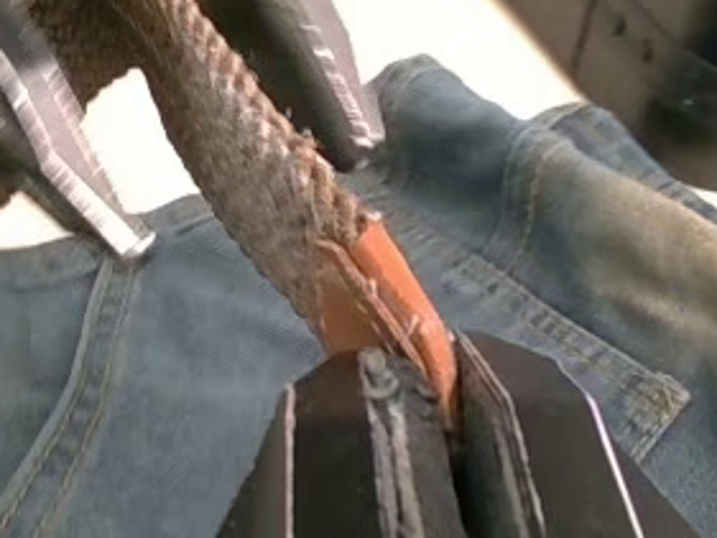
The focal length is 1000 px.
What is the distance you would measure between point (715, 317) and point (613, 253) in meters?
0.04

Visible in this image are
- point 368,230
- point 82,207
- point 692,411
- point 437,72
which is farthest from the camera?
point 437,72

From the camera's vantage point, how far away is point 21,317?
27.6cm

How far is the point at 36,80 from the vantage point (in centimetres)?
14.7

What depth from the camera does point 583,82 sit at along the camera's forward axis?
532 mm

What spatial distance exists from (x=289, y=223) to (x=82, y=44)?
75mm

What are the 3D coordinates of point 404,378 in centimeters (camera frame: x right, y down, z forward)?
(0.4, 0.9, 8.0)

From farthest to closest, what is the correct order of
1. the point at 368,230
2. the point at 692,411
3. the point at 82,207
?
the point at 692,411
the point at 82,207
the point at 368,230

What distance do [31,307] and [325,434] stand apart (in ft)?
0.74

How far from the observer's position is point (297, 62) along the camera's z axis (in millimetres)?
173

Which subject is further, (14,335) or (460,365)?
(14,335)

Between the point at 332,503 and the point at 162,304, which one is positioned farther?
the point at 162,304

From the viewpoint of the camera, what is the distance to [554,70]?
21.16 inches

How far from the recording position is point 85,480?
9.41 inches

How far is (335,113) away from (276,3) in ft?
0.08

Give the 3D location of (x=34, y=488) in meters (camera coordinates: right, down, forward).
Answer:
(-0.078, 0.053, 0.237)

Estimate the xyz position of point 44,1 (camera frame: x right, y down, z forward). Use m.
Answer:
(-0.049, -0.041, 0.158)

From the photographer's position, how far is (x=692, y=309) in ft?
0.88

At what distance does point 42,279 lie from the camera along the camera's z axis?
0.940 feet

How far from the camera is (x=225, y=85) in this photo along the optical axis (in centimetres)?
11.6

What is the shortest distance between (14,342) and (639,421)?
0.556ft

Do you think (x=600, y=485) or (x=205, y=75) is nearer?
(x=600, y=485)

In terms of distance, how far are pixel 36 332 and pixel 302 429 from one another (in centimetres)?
21.7
